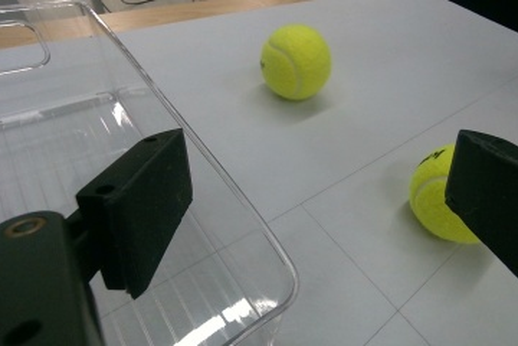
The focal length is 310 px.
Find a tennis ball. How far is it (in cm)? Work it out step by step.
Location: (295, 55)
Edge pixels: (295, 25), (295, 100)
Size in the image = 100 - 25 = 75 px
Real size ≈ 6.4 cm
Depth = focal length · real size / size in the image = 310 · 6.4 / 75 = 26.5 cm
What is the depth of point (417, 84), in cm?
36.8
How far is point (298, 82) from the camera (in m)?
0.273
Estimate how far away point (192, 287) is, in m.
0.173
